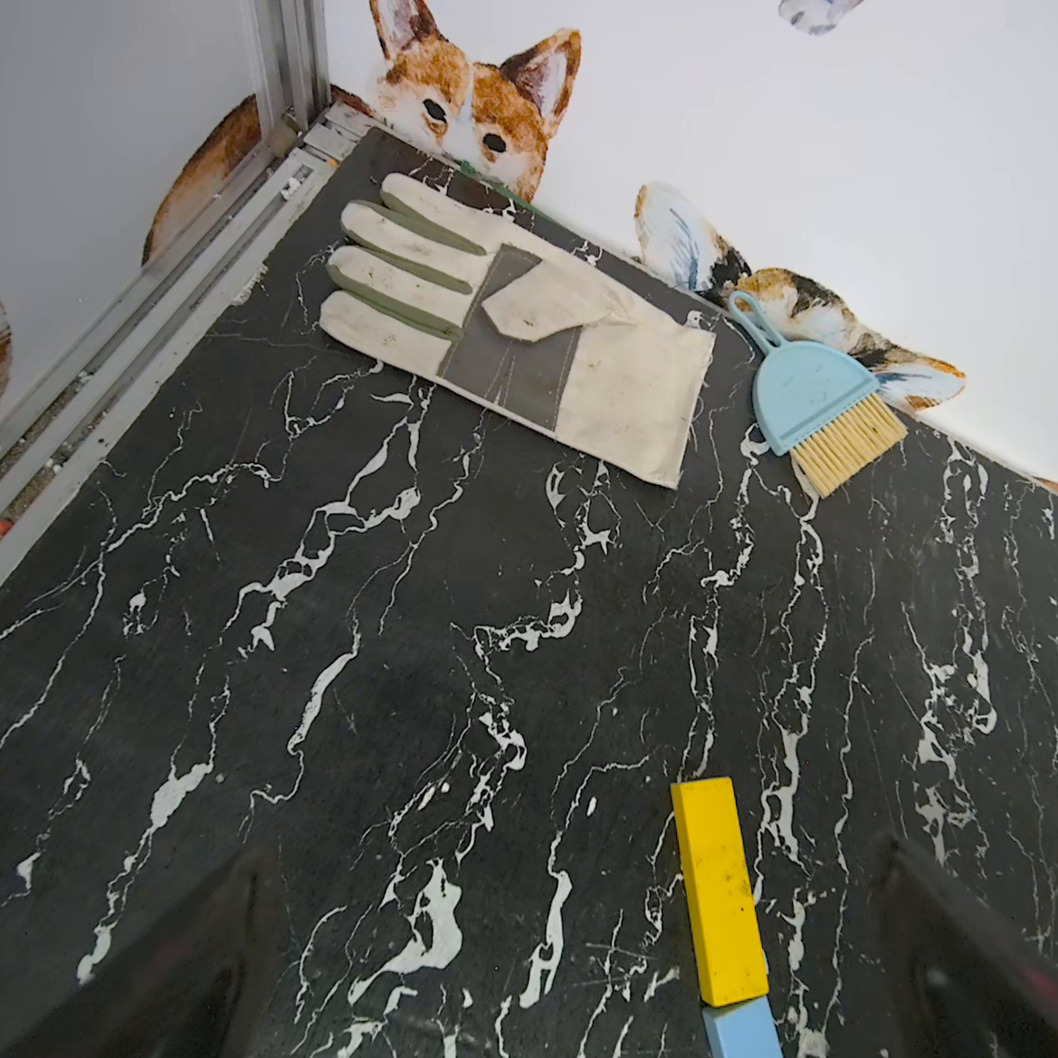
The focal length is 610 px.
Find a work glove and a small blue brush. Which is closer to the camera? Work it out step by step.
Work glove: at (463, 300), depth ≈ 39.2 cm
Small blue brush: at (825, 416), depth ≈ 44.4 cm
Compare the depths: 39.2 < 44.4
Closer: work glove
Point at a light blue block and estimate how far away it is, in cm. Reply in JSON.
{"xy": [740, 1027], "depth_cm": 27.5}
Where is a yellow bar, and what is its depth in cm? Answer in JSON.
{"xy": [710, 839], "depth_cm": 30.3}
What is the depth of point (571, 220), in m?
0.481
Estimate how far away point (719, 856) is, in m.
0.301
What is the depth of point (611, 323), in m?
0.421
